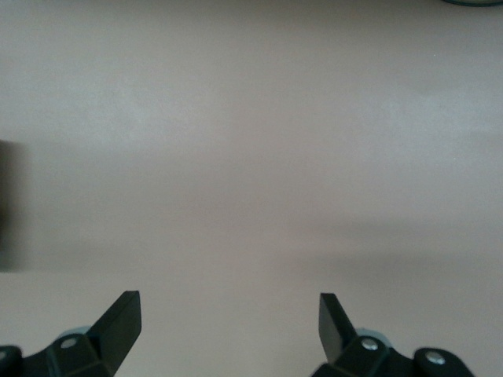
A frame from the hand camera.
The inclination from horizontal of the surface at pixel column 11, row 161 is 0 deg.
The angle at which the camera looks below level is 84 deg.
